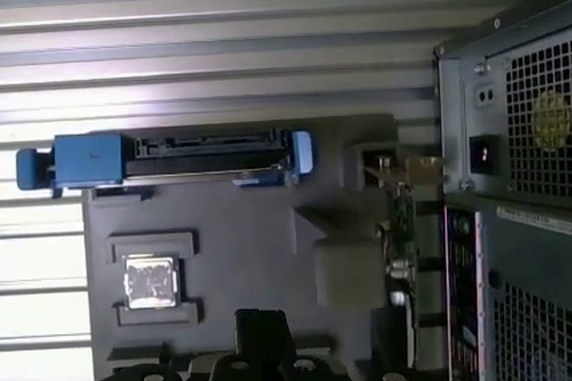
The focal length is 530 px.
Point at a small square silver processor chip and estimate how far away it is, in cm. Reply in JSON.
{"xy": [150, 275], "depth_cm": 34.4}
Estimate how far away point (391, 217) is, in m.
0.318
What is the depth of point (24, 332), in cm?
36.4
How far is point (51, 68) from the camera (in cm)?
36.2
